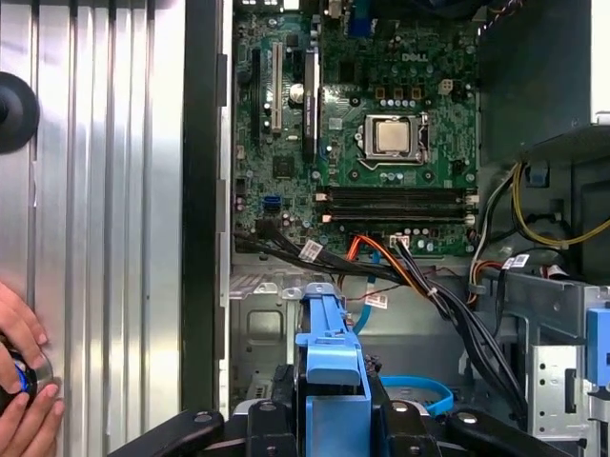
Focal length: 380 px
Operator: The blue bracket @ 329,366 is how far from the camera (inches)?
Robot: 5.0in
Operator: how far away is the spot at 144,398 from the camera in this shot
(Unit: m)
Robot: 0.394m
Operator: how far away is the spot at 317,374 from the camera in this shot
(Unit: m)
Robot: 0.126m
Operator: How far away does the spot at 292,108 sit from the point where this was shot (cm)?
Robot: 37.7cm
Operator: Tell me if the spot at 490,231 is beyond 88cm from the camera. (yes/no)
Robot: no
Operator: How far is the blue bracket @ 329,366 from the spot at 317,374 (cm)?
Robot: 0.5cm
